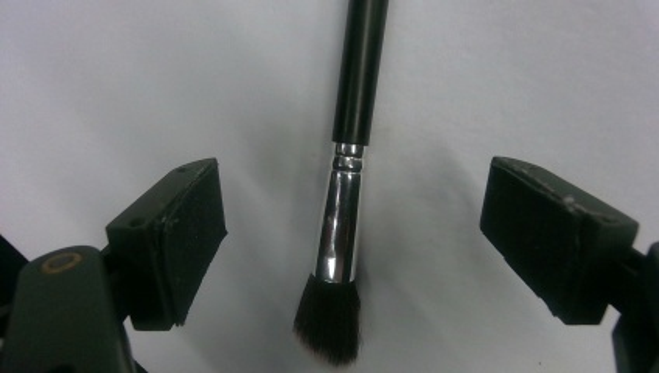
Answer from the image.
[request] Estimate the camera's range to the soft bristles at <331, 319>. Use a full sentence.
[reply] Looking through the camera, the soft bristles at <331, 319> are about 4.4 inches away.
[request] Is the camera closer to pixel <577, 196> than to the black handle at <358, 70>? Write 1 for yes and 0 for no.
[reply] 1
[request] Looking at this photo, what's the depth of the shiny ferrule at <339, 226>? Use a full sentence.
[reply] The range from the camera to the shiny ferrule at <339, 226> is 4.3 inches.
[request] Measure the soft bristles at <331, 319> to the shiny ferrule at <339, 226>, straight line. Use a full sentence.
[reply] The straight-line distance between the soft bristles at <331, 319> and the shiny ferrule at <339, 226> is 1.3 inches.
